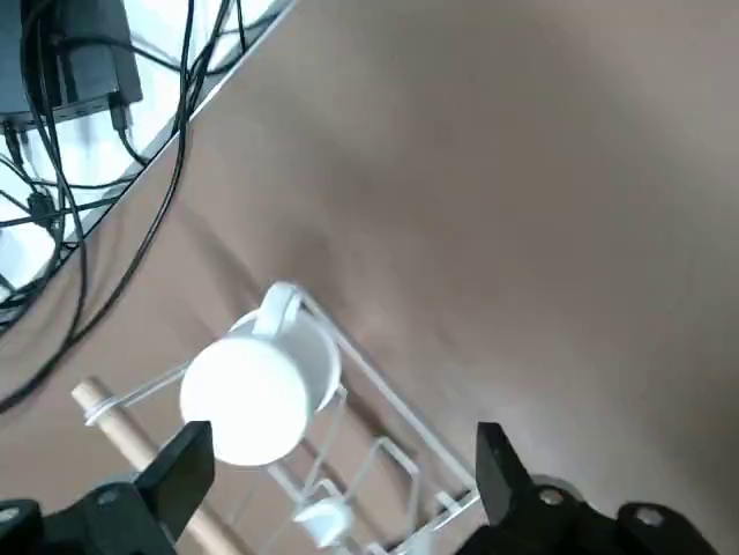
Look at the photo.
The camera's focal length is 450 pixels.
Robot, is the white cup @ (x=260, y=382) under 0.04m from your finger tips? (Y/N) N
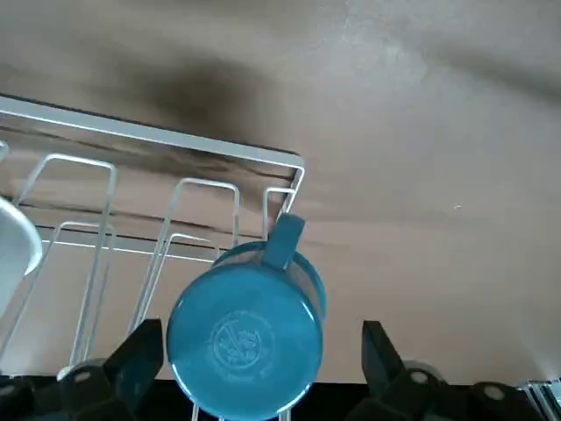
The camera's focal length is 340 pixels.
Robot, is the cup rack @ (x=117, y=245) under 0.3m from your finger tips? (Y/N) Y
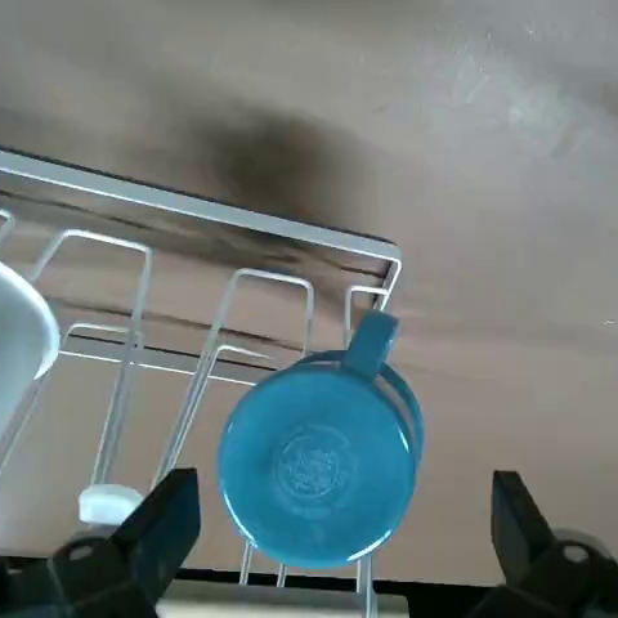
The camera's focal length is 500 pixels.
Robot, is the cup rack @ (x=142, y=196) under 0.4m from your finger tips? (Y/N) Y
